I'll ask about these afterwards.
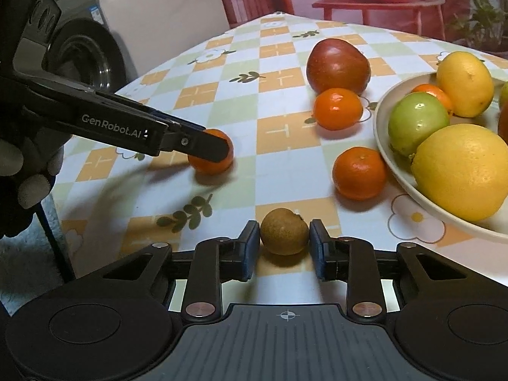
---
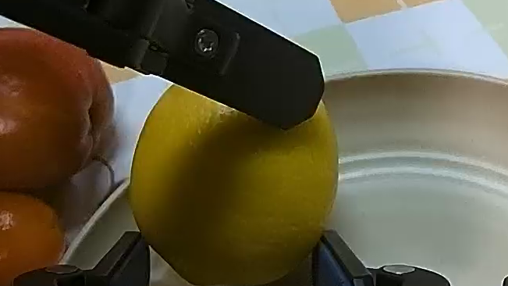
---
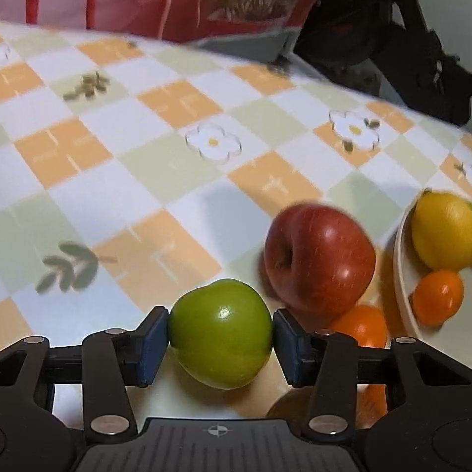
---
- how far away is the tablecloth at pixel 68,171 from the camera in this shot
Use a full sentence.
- Along the camera's viewing axis, the tablecloth at pixel 68,171 is 23.6 centimetres out.
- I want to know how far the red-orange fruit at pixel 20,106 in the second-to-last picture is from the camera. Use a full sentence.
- The red-orange fruit at pixel 20,106 in the second-to-last picture lies at roughly 18.4 centimetres from the camera.
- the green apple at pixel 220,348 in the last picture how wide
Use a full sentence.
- The real-world width of the green apple at pixel 220,348 in the last picture is close to 4.0 centimetres.
